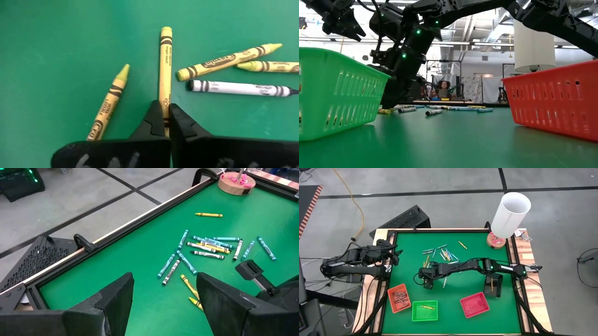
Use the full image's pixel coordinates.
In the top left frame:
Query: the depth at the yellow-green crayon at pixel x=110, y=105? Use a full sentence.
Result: From the viewpoint of this photo, the yellow-green crayon at pixel x=110, y=105 is 0.105 m away.
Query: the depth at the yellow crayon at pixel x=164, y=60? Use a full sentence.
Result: From the viewpoint of this photo, the yellow crayon at pixel x=164, y=60 is 0.114 m away.
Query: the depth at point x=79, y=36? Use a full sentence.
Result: From the viewpoint of this photo, point x=79, y=36 is 0.115 m away.
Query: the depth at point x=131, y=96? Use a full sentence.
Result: From the viewpoint of this photo, point x=131, y=96 is 0.112 m away.
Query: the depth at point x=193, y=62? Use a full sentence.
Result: From the viewpoint of this photo, point x=193, y=62 is 0.120 m away.
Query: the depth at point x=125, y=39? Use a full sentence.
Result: From the viewpoint of this photo, point x=125, y=39 is 0.118 m away.
